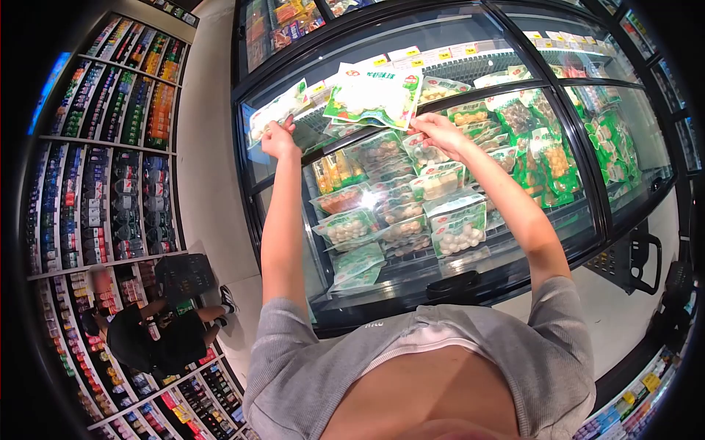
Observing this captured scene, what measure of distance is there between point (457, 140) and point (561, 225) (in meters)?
0.676

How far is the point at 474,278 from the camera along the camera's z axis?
0.426 metres

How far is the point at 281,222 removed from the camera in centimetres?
37.8

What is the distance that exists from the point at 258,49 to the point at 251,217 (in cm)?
100.7

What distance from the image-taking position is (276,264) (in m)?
0.343

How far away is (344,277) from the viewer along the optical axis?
30.19 inches

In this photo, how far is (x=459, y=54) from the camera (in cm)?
48.0

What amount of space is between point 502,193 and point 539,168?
540mm

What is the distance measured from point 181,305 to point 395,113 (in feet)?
7.065

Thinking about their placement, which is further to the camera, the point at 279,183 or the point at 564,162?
the point at 564,162

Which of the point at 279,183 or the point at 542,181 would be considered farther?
the point at 542,181

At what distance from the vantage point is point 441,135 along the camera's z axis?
13.76 inches

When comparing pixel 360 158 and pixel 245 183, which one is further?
pixel 360 158

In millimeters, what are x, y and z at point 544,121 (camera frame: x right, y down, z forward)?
(674, -399, 554)

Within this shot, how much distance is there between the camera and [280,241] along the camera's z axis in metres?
0.365

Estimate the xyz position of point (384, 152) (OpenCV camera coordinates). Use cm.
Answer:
(8.1, -27.3, 76.6)

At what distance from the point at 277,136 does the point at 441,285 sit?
0.467 metres

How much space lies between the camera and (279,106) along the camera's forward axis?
0.454 metres

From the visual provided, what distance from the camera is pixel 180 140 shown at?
163.7cm

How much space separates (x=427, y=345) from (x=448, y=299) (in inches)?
9.99

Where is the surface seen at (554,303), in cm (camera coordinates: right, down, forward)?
(22.1, 8.6, 17.8)
